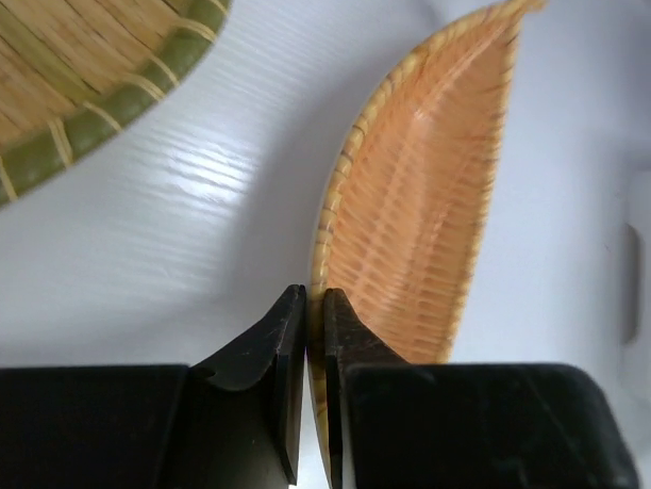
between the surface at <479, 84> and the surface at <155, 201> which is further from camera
surface at <479, 84>
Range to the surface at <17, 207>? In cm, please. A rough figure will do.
14
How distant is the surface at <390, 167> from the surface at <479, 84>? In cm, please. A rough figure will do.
6
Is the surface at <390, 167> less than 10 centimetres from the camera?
No
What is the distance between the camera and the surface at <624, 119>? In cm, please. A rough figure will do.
37
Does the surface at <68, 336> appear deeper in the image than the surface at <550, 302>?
No
